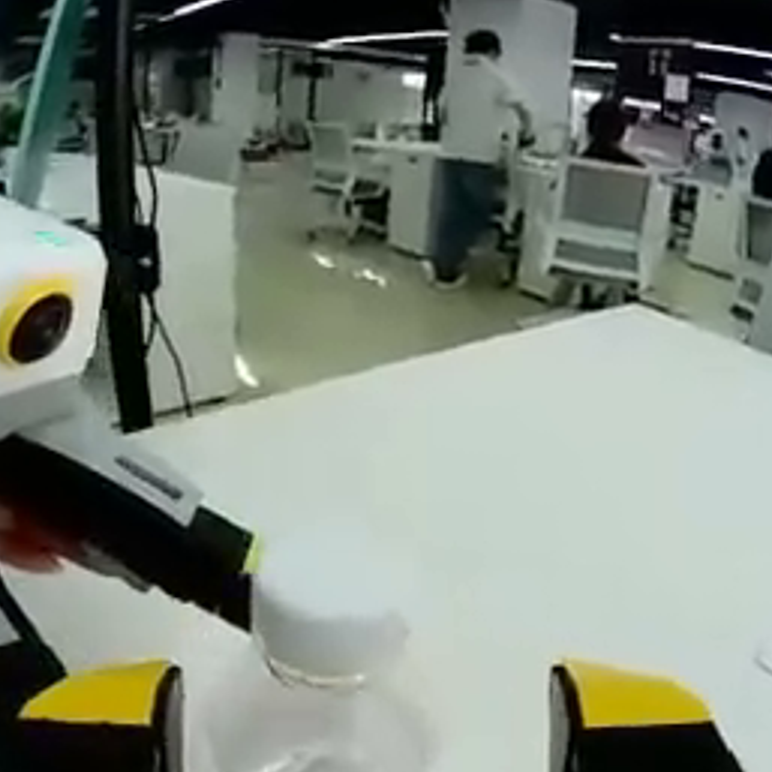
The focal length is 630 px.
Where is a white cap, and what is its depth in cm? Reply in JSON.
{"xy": [328, 617], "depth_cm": 11.1}
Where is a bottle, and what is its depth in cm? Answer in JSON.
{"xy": [322, 749], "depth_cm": 12.1}
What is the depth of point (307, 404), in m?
0.577
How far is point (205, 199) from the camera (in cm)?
188.6
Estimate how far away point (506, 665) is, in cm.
30.5
